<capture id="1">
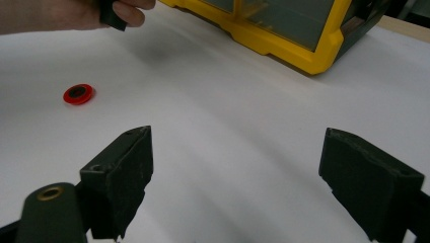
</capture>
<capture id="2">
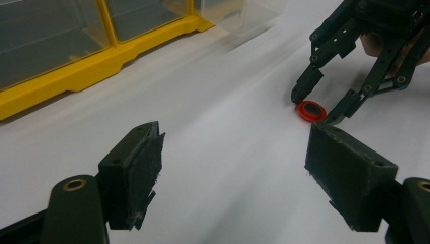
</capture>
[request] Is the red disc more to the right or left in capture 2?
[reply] right
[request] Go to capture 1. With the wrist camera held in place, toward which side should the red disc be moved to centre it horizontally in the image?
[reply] right
